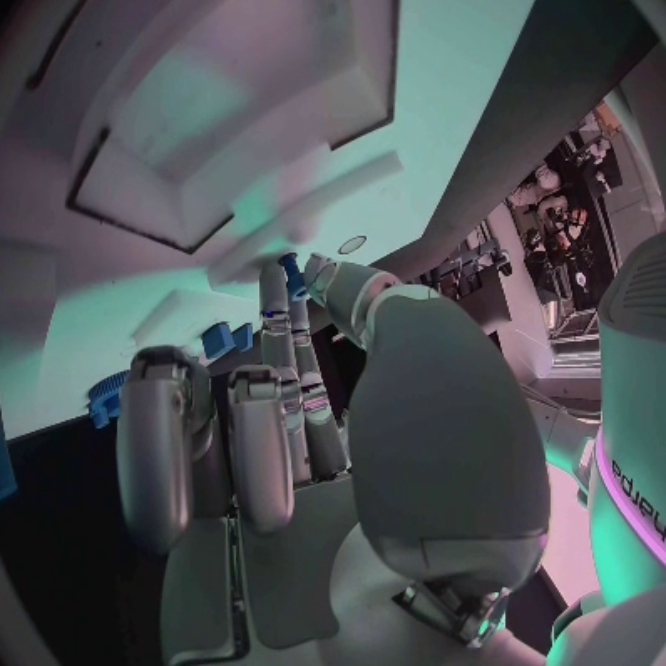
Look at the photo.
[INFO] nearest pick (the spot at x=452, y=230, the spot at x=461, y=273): The spot at x=452, y=230
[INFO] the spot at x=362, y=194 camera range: 0.101 meters
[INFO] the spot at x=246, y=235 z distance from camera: 0.098 meters
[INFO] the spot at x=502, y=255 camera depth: 1.155 meters
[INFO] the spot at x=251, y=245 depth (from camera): 0.103 meters
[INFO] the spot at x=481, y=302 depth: 1.276 meters
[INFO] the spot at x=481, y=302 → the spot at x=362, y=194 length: 1.522 meters
